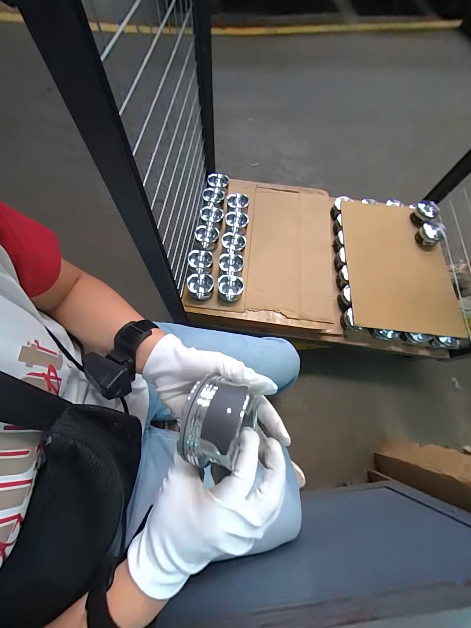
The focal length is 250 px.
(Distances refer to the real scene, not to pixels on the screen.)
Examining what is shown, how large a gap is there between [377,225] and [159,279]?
0.93 meters

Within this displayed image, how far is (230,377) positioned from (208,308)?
57.9 cm

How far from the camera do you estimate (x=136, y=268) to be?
20.81 inches

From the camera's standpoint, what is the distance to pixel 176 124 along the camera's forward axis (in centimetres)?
54.7

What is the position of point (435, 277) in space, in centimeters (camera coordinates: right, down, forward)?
(78.8, -14.8, 99.9)

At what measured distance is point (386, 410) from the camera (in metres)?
0.98

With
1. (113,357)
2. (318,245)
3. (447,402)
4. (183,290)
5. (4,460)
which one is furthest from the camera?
(447,402)

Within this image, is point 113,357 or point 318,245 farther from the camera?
point 318,245

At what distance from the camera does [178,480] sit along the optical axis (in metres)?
0.24

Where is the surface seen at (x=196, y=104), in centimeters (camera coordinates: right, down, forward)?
(-12.3, -66.1, 76.6)

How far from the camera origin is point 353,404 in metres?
0.99

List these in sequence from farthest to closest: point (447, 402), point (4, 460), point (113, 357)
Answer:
point (447, 402) → point (113, 357) → point (4, 460)

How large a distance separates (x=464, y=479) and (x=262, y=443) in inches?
21.98

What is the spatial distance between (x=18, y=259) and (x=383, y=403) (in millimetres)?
1144

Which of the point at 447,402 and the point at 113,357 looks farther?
the point at 447,402

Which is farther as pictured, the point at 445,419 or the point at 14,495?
the point at 445,419

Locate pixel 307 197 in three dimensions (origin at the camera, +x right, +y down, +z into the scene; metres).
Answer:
(0.296, -0.482, 1.021)

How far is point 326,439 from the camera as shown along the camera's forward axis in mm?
983

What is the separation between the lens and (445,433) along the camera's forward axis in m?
1.00

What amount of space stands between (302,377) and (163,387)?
826 mm

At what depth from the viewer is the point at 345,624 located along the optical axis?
270 mm

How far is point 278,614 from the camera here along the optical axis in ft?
0.95

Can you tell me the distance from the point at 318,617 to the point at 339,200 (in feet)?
3.94
